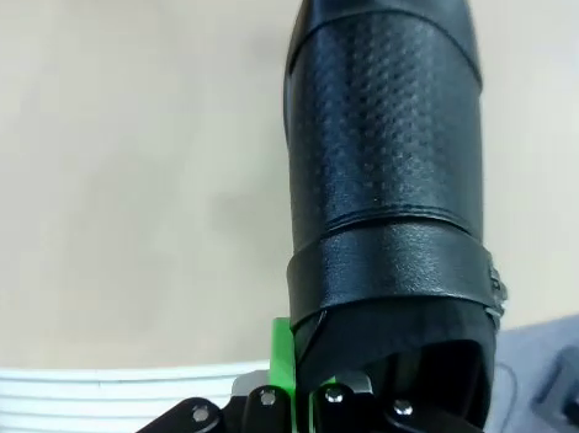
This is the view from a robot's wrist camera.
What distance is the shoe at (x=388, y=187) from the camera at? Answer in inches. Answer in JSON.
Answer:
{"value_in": 4.6}
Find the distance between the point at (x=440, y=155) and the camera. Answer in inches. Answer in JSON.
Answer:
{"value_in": 4.7}
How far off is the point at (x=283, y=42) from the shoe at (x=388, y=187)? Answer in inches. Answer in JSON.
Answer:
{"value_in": 8.4}
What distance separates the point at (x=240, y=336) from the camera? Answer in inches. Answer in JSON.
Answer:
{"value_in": 14.0}
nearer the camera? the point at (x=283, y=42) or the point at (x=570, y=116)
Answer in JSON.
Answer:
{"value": "point at (x=283, y=42)"}
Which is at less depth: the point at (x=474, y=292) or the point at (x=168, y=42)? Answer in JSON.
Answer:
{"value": "point at (x=474, y=292)"}
